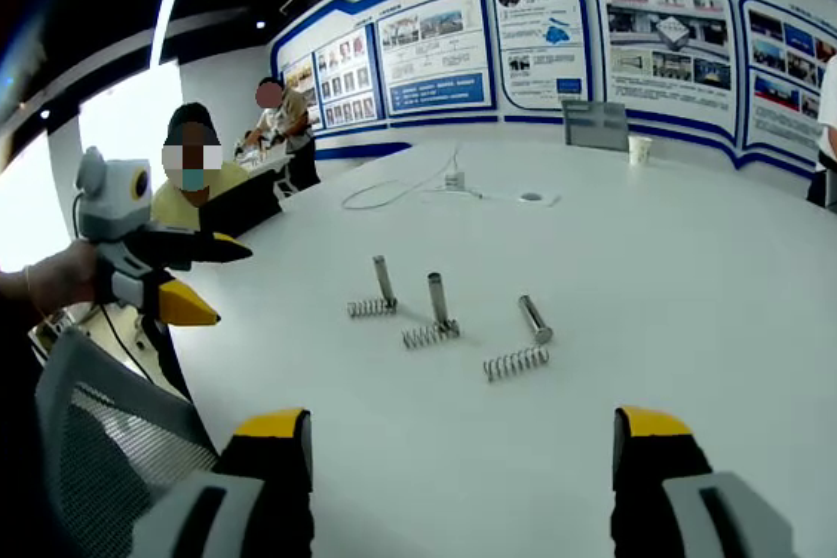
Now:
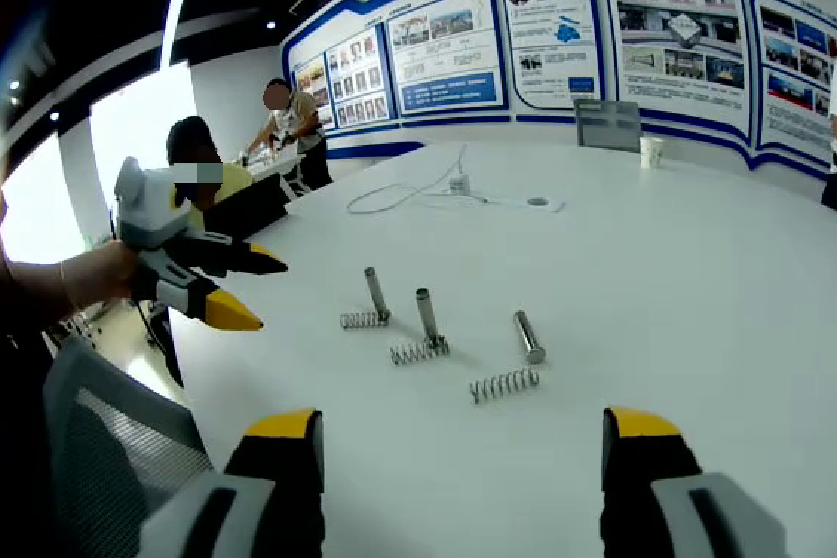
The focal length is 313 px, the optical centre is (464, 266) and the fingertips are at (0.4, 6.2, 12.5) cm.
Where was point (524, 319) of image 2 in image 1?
[529, 302]
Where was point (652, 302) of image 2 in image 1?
[648, 287]
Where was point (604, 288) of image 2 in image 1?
[602, 275]
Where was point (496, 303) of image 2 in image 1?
[499, 287]
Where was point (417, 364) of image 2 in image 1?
[428, 347]
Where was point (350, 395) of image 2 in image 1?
[359, 380]
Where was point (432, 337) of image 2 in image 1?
[443, 321]
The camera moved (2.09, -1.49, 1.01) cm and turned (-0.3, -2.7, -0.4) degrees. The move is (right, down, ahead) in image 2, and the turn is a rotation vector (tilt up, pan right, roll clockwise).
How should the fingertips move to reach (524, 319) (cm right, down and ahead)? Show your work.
Same point in image 1: (529, 302)
Lens distortion: small
Corrected for the turn = (529, 302) rotated by (0.3, 2.7, 0.4) degrees = (544, 301)
Parallax in x = 544 - 524 = 20 px
Pixels from centre = 544 - 464 = 80 px
Depth = (focal length * move right - pixels from centre * move ahead) / parallax = (313 * 2.09 - 80 * 1.01) / 20 = (654.17 - 80.8) / 20 = 573.37 / 20 = 28.7 cm
Right of the camera ≈ 5.6 cm
Down from the camera ≈ 5.0 cm
From the fingertips = (right, down, depth) - fingertips = (5.6, 5.0, 28.7) - (0.4, 6.2, 12.5) = (5.2, -1.2, 16.2) cm
Would closing now pinch that exact spot? no
